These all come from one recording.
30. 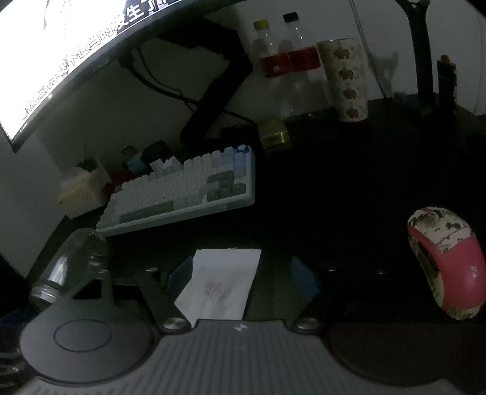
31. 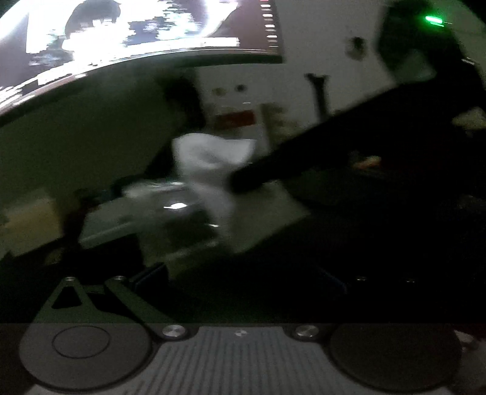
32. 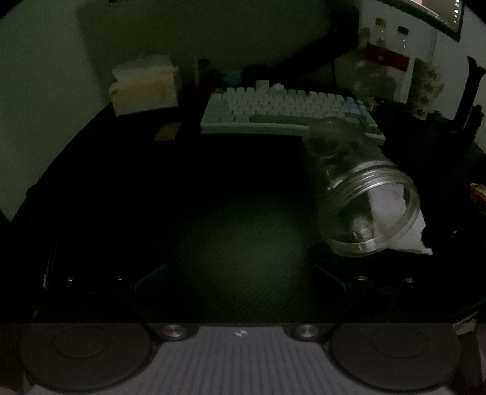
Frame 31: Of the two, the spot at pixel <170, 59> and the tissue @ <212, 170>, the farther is the spot at pixel <170, 59>.
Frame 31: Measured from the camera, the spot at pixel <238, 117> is 589 mm away.
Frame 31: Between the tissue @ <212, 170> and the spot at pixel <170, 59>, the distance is 273 mm.
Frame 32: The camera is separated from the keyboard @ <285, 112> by 331 mm.
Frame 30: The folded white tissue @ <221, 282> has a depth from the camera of 225 mm.
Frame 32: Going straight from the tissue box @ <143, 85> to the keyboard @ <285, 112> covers 270 mm.
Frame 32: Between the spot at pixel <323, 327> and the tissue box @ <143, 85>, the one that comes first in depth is the spot at pixel <323, 327>.
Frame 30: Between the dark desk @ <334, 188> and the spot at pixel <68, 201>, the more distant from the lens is the spot at pixel <68, 201>.
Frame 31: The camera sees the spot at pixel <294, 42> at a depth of 699 mm.
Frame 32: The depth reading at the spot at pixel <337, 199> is 147 mm.
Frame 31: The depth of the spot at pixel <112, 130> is 479 mm.
